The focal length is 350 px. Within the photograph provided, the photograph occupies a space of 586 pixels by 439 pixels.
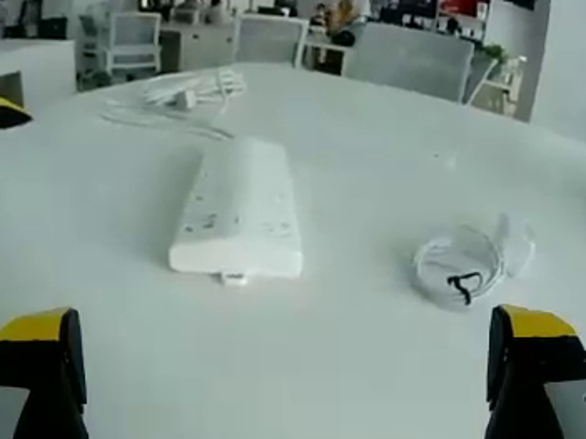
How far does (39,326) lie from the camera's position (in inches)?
3.32

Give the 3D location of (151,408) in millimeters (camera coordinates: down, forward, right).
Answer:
(98, 150, -69)

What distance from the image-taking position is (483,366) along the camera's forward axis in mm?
190

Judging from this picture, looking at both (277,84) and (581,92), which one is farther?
(581,92)

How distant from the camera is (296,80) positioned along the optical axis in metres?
0.931

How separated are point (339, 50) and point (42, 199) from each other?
2.454 m

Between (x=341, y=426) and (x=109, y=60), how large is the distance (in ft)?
10.403

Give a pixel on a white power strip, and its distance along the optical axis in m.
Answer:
[239, 209], 0.262 m

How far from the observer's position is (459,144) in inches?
23.50

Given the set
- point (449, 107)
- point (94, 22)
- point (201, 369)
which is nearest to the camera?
point (201, 369)

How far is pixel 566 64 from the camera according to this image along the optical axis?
6.023ft

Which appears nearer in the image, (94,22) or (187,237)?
(187,237)

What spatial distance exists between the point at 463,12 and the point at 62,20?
528.4cm

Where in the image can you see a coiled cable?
(468, 264)

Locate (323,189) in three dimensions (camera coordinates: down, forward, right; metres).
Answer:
(-0.032, 0.381, 0.032)

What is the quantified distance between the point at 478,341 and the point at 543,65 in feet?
8.884

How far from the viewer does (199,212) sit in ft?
0.851

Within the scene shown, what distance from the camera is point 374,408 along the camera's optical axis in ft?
0.548

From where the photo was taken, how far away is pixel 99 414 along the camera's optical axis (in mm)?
140
